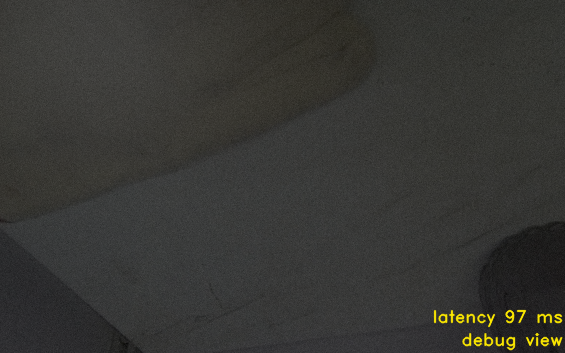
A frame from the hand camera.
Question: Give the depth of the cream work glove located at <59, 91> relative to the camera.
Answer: 0.252 meters

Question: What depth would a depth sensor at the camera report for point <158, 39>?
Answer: 0.225 meters

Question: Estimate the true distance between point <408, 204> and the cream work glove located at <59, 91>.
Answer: 0.207 meters

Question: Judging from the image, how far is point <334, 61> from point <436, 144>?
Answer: 0.088 meters

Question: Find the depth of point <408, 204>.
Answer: 0.314 meters

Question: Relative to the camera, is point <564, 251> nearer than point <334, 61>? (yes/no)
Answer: no

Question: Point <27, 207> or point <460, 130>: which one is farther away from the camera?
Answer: point <27, 207>

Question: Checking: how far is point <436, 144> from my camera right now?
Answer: 0.275 meters

